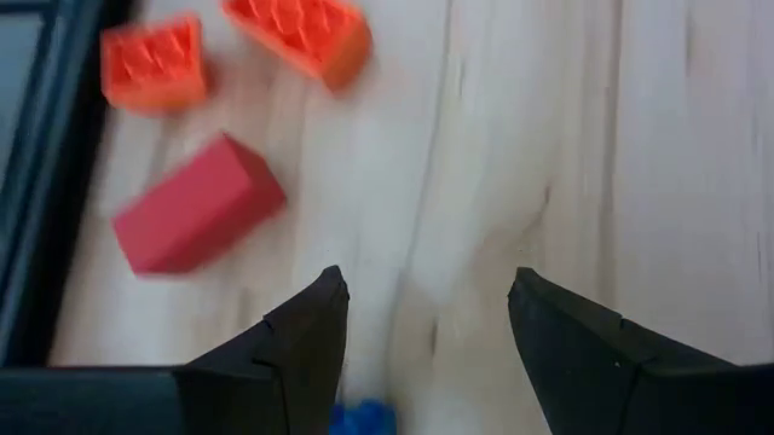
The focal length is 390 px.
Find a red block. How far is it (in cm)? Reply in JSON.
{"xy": [200, 210], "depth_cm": 15.0}
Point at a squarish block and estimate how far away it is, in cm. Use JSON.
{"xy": [154, 82], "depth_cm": 17.7}
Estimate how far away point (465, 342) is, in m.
0.152
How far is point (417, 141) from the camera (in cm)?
17.0
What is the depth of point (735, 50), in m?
0.150
